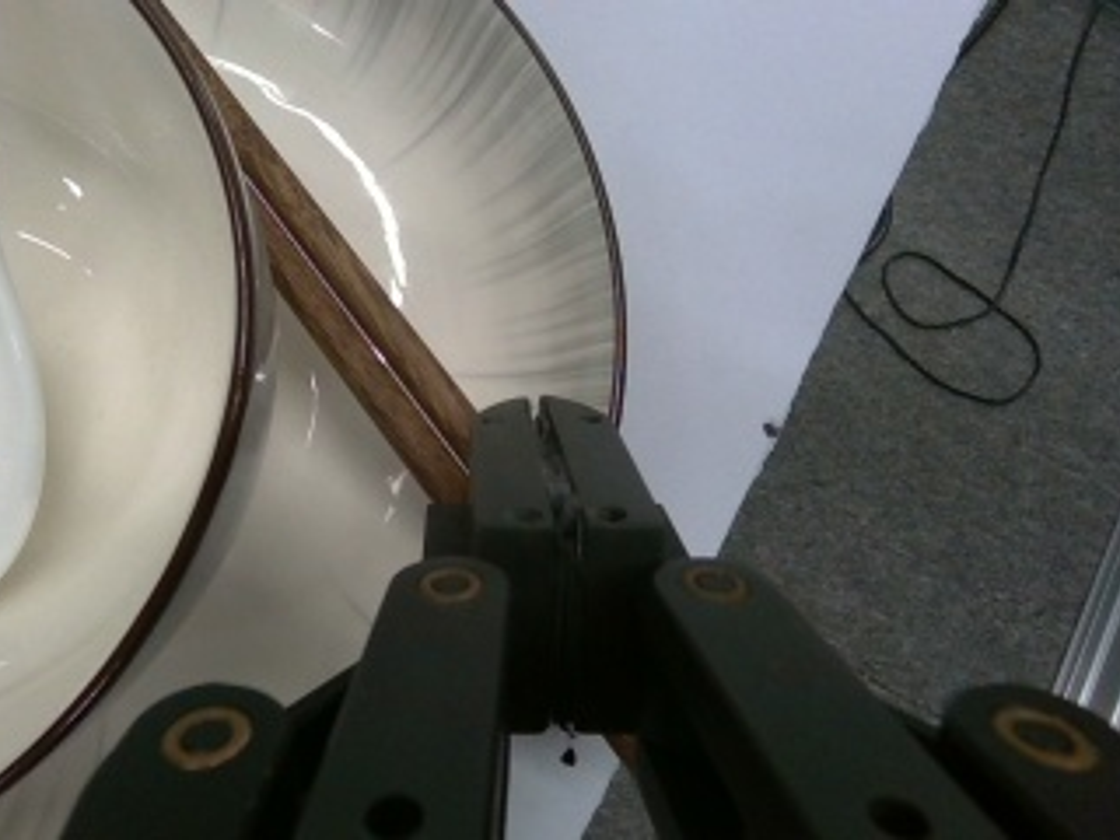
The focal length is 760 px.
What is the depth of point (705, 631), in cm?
6.4
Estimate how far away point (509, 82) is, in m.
0.136
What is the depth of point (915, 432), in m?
0.877
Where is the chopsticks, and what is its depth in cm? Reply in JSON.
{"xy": [344, 316], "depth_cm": 11.3}
